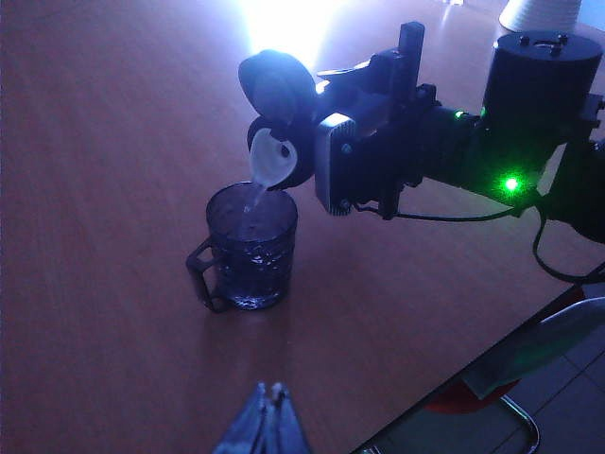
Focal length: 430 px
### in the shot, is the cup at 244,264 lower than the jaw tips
No.

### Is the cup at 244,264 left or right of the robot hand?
Pretty sure it's left.

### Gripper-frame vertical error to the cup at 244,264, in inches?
The gripper should go 4.8 inches down.

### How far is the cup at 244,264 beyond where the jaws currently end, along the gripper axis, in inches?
It's 9.2 inches.

